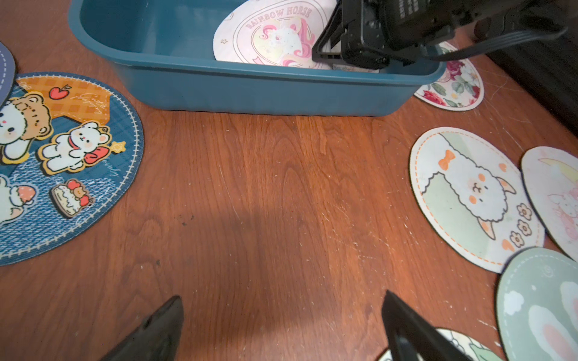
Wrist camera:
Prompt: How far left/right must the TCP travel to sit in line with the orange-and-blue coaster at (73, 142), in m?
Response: left: 0.196 m

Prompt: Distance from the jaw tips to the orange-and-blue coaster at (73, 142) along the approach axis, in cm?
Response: 12.2 cm

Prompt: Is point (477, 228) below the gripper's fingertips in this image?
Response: no

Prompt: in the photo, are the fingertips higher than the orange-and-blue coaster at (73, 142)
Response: no

